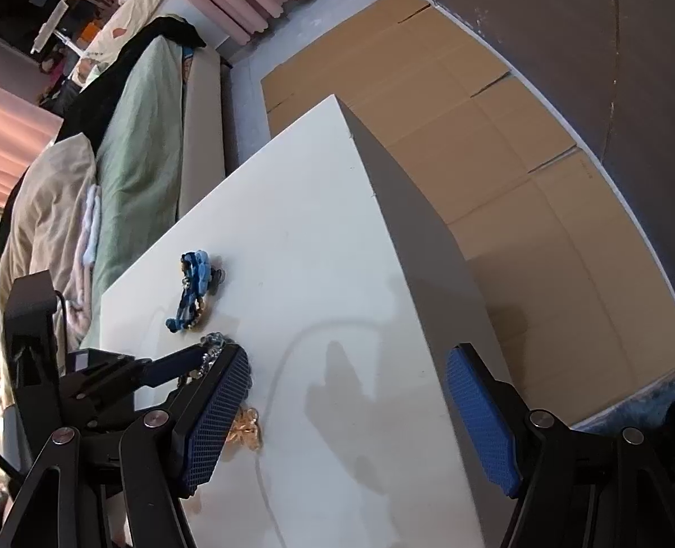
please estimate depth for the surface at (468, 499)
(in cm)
Roughly 13.2 centimetres.
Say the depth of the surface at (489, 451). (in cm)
Roughly 7.8 centimetres.
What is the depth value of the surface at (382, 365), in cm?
Roughly 18.0 centimetres.
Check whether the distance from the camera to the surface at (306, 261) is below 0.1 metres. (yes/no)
No.
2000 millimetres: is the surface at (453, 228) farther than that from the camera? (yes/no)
No.
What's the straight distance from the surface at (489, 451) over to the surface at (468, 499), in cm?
Roughly 8.5 centimetres.
